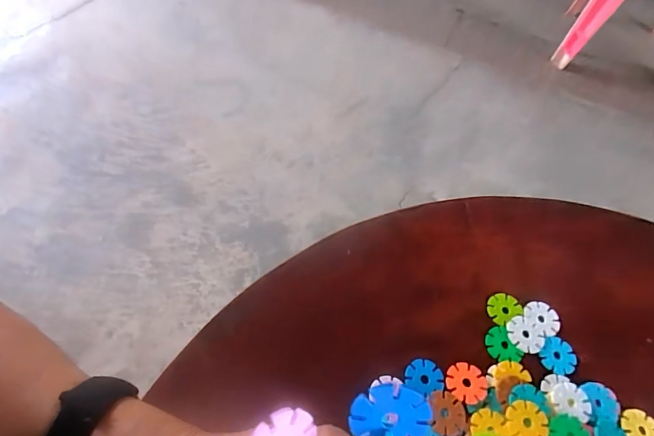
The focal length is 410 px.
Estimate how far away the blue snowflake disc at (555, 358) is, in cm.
35.7
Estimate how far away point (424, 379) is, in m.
0.331
